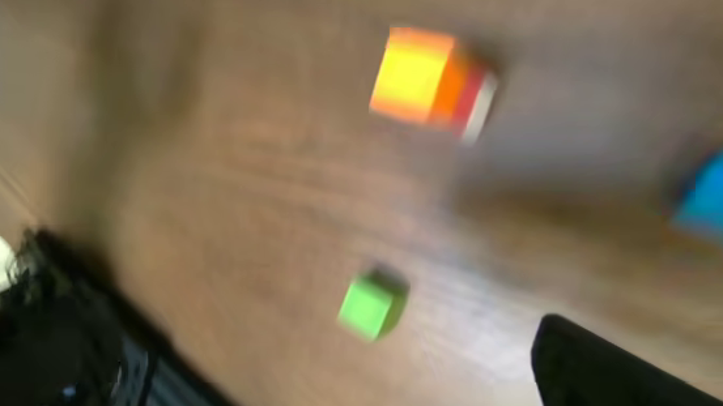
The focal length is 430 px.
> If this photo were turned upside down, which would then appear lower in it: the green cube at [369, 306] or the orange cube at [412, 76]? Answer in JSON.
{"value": "the orange cube"}
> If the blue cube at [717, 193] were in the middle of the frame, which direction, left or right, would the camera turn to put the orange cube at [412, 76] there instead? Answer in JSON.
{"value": "left"}
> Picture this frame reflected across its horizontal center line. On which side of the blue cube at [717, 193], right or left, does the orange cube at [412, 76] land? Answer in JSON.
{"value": "left"}
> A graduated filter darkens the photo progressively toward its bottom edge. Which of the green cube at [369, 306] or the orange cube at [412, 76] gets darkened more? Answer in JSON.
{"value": "the green cube"}
